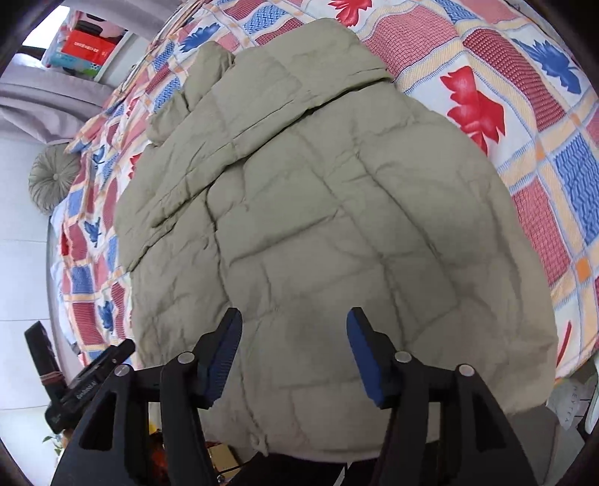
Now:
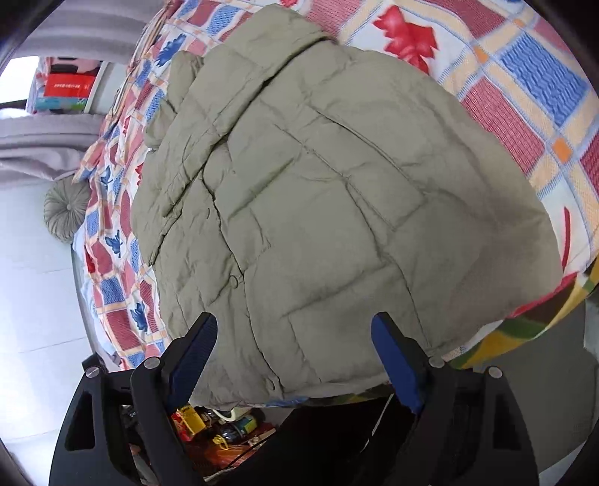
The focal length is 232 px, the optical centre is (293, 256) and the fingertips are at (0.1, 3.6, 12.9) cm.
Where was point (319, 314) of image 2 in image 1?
[325, 395]
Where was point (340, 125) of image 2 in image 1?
[389, 195]
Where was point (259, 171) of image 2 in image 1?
[280, 218]
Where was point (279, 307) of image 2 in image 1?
[279, 378]
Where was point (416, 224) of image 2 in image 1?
[443, 328]
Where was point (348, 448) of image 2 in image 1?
out of view
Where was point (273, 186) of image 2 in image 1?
[296, 243]
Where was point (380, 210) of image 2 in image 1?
[413, 305]
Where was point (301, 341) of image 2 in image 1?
[299, 415]
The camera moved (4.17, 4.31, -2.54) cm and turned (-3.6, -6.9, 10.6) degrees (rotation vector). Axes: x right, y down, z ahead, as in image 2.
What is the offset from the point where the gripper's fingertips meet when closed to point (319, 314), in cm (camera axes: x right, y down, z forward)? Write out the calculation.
In image 1: (325, 395)
Lens distortion: too large to triangulate
Estimated depth: about 18.2 cm
Right of the camera = (x - centre x) * depth / focal length = (319 - 293) * 18.2 / 232 = 2.0 cm
Down from the camera = (y - centre y) * depth / focal length = (314 - 256) * 18.2 / 232 = 4.5 cm
From the fingertips = (right, down, depth) - fingertips = (2.0, 4.5, 18.2) - (0.1, 3.6, 12.9) = (1.9, 0.9, 5.3) cm
Between the fingers? no
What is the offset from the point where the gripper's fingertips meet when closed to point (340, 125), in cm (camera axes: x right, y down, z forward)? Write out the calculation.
In image 1: (389, 195)
Lens distortion: large, but it mostly cancels out here
Without the rotation = (389, 195) rotated by (3.6, 6.9, -10.6) degrees = (410, 154)
Shift in x = 410 - 340 = 70 px
Pixels from centre = 410 - 293 = 117 px
Depth = (focal length * move right - pixels from centre * move ahead) / shift = (232 * 4.17 - 117 * (-2.54)) / 70 = (967.44 - (-297.18)) / 70 = 1264.62 / 70 = 18.1 cm
Right of the camera: about 4.2 cm
Down from the camera: about -11.8 cm
From the fingertips = (right, down, depth) - fingertips = (4.2, -11.8, 18.1) - (0.1, 3.6, 12.9) = (4.1, -15.4, 5.2) cm
Between the fingers? no
